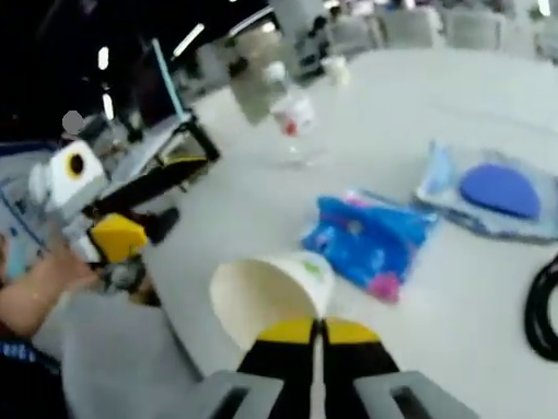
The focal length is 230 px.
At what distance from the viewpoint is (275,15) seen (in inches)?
167.71

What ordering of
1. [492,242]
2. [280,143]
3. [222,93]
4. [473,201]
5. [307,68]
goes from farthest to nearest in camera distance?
1. [307,68]
2. [222,93]
3. [280,143]
4. [473,201]
5. [492,242]

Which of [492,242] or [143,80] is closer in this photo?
[492,242]

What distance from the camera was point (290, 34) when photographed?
4.52 meters

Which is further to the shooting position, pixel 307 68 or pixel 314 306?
pixel 307 68

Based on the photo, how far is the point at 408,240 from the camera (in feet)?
0.61

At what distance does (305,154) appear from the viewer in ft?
1.38

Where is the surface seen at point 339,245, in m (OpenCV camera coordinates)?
(0.065, 0.039, 0.245)

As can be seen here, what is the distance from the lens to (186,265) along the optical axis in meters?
0.37

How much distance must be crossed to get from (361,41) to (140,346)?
10.099ft

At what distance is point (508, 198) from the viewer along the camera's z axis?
0.16 m

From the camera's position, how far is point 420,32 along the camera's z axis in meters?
1.36

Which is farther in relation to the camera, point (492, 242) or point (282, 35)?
point (282, 35)

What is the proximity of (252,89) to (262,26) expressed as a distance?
1.80m

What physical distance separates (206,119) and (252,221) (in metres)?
1.72

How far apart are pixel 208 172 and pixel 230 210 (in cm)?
22.8

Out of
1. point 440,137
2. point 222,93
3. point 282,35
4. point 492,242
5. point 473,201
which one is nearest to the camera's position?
point 492,242

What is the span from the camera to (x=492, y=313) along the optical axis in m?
0.12

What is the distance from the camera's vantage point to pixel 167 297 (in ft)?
1.12

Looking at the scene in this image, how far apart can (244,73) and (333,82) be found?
18.011ft

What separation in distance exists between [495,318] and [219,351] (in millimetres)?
291

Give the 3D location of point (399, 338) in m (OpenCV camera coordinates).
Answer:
(0.100, 0.112, 0.158)

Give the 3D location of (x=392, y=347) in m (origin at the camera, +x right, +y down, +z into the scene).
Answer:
(0.093, 0.119, 0.156)
